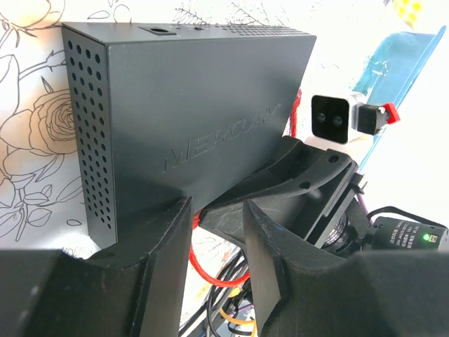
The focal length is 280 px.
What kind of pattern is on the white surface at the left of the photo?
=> It has line drawings of flowers and leaves.
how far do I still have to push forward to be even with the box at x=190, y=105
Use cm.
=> 1.0 centimeters.
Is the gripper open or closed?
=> Open, with a gap between the fingers
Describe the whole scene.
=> A large dark grey metal case with small holes in its side sits on a white surface printed with flower outlines. Beside it are black mechanical parts, a red cable and a tangle of other wires, with a blue tray in the upper right. Two dark gripper fingers reach in from the bottom edge.
